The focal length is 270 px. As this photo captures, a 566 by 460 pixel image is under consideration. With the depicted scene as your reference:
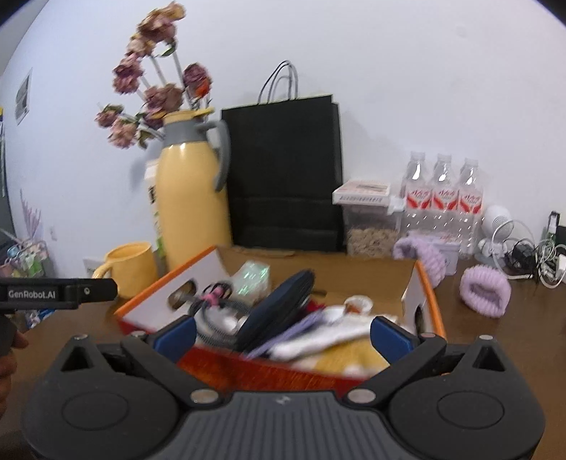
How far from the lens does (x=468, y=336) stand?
0.271 metres

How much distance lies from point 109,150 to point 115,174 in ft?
0.327

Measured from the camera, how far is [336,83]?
21.19 inches

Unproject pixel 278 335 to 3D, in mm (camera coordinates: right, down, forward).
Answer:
(-4, 88, 214)

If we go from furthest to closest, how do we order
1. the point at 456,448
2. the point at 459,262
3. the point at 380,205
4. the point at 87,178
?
1. the point at 87,178
2. the point at 459,262
3. the point at 380,205
4. the point at 456,448

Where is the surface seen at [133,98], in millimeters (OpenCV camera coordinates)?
(-504, -462, 727)

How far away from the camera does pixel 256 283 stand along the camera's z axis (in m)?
0.357

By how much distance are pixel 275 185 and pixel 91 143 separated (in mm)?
875

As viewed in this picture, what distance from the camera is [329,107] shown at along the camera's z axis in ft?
1.471

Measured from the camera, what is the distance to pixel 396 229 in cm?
46.5

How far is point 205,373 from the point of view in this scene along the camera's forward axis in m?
0.215

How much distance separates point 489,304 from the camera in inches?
11.87

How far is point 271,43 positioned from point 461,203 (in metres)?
0.578

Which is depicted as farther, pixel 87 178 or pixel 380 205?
pixel 87 178

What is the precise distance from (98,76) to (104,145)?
1.040 ft

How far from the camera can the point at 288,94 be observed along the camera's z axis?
581 mm

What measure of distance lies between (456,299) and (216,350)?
0.375 metres

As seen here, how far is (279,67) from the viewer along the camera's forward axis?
56.6cm

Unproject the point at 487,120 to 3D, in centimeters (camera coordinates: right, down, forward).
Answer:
(46.0, -26.3, 43.6)

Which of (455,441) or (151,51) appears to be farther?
(151,51)

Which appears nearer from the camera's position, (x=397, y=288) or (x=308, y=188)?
(x=397, y=288)

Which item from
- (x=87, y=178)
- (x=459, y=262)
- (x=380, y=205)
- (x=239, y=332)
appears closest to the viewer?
(x=239, y=332)

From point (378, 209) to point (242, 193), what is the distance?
289mm
